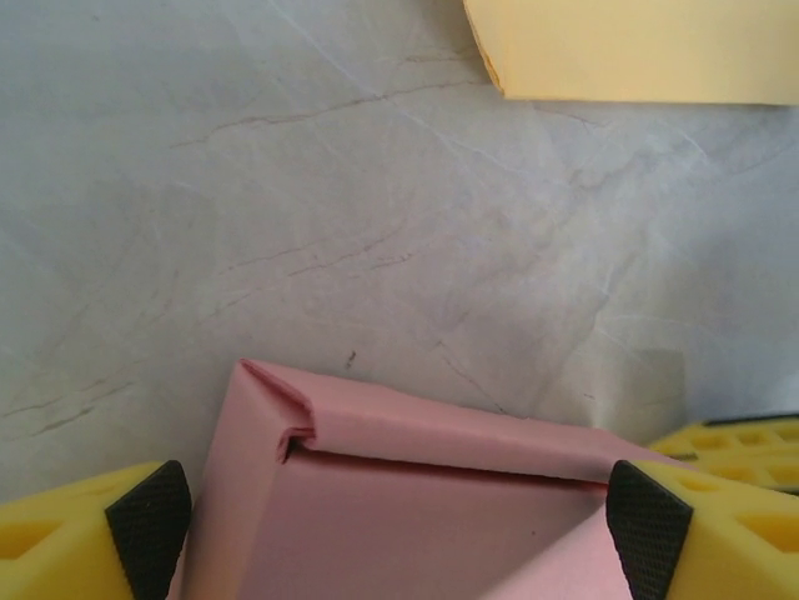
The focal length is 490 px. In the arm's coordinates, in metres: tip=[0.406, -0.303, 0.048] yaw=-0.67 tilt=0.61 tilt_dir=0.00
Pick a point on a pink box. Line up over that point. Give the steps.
Pink box: pixel (412, 500)
Where the gripper would land: (396, 487)
Gap right in the picture ≈ -0.002 m
Gap up in the picture ≈ 0.002 m
Picture right, in the arm's axes = (cos(yaw), sin(yaw)) = (cos(-0.67), sin(-0.67)) = (0.784, -0.621)
Picture up, in the arm's axes = (-sin(yaw), cos(yaw)) = (0.621, 0.784)
Move = gap right × picture right + gap up × picture up = -0.002 × (0.784, -0.621) + 0.002 × (0.621, 0.784) = (0.000, 0.003) m
New position = tip + move = (0.406, -0.303) + (0.000, 0.003) = (0.406, -0.300) m
Length of the move = √(0.000² + 0.003²) = 0.003 m
Already lined up (within 0.02 m)? 0.003 < 0.02, so yes
